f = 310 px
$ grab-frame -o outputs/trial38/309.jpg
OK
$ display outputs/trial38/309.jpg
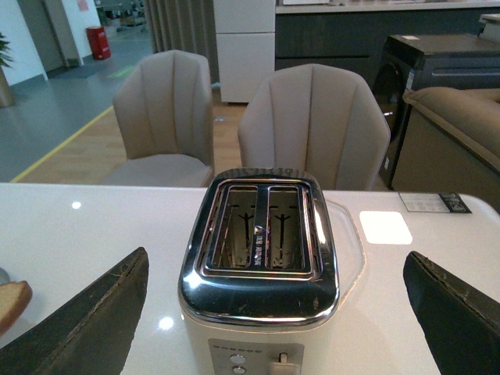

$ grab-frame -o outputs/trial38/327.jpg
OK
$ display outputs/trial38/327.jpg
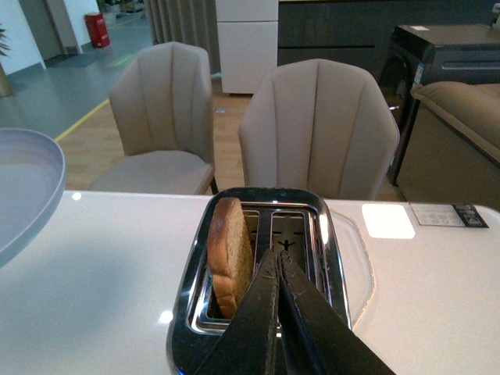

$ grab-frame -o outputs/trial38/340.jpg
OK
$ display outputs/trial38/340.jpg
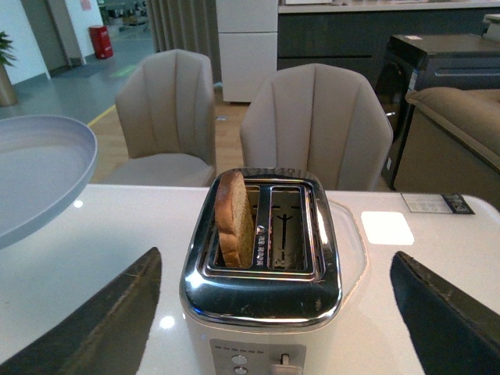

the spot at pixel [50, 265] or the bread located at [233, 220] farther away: the spot at pixel [50, 265]
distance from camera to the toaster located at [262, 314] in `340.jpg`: 0.261 metres
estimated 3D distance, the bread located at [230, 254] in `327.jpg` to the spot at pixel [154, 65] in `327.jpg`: 1.230 metres
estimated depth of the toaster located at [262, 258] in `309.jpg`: 0.310 metres
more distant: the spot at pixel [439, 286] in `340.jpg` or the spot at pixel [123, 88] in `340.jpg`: the spot at pixel [123, 88] in `340.jpg`
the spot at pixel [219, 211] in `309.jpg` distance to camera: 0.382 metres
